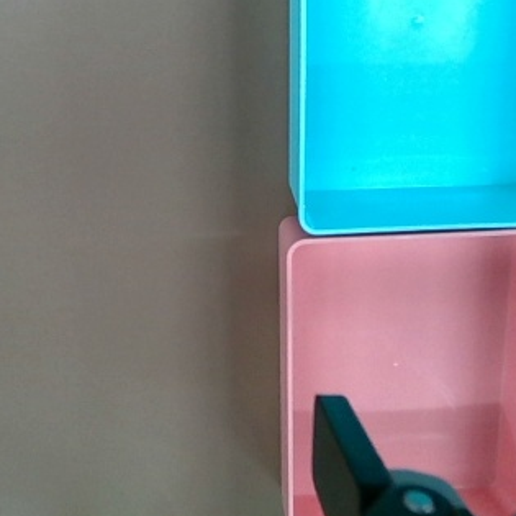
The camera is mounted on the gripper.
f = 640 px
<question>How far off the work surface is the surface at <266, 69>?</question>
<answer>0.0 centimetres.</answer>
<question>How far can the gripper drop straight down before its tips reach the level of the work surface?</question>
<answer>41.6 centimetres.</answer>
